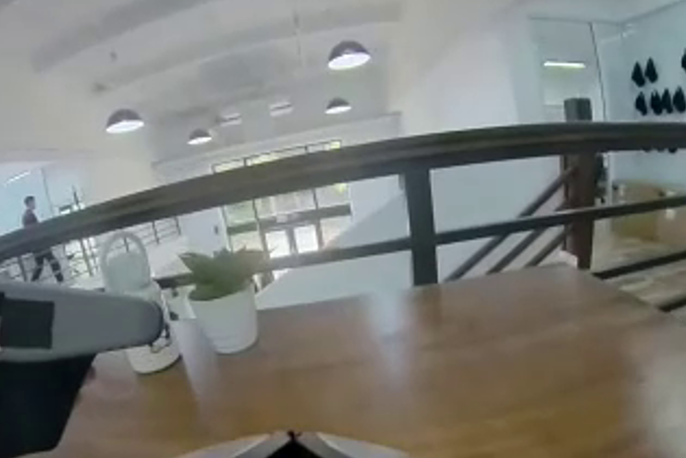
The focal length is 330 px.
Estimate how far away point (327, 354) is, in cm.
44.9
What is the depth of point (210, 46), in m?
4.291
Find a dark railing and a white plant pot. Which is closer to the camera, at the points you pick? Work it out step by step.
Dark railing: at (408, 158), depth ~ 66.5 cm
White plant pot: at (225, 319), depth ~ 47.4 cm
Compare the depths: 47.4 < 66.5
Answer: white plant pot
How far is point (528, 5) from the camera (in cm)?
211.2
